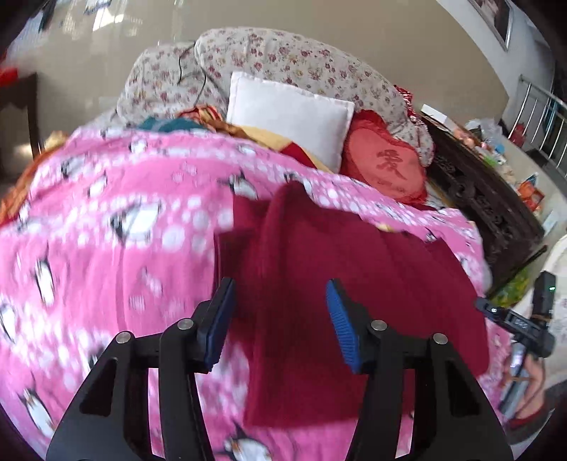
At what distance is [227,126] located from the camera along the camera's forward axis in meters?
0.52

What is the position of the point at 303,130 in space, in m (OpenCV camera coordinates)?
(0.064, -0.286, 0.573)

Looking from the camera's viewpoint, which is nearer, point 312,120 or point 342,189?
point 342,189

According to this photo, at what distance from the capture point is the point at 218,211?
200mm

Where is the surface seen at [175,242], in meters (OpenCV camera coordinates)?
(-0.084, 0.009, 0.161)

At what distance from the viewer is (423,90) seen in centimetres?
91.6

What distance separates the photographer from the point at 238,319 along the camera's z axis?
5.66 inches

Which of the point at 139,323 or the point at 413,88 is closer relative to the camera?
the point at 139,323

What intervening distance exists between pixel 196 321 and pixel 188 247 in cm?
9.5

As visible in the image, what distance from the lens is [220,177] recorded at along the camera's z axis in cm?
23.1

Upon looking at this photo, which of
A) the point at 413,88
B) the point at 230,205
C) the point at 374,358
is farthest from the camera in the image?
the point at 413,88

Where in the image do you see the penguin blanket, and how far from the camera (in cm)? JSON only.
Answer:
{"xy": [106, 231], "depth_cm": 14.9}

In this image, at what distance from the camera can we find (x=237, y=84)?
0.55m

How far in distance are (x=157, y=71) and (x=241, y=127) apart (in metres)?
0.39

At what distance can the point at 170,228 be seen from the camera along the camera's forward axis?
168 millimetres

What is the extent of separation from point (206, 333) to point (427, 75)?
1.55 metres

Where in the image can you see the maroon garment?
(354, 283)

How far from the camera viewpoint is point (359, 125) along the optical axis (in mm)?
695

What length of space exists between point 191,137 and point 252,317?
12.84 inches
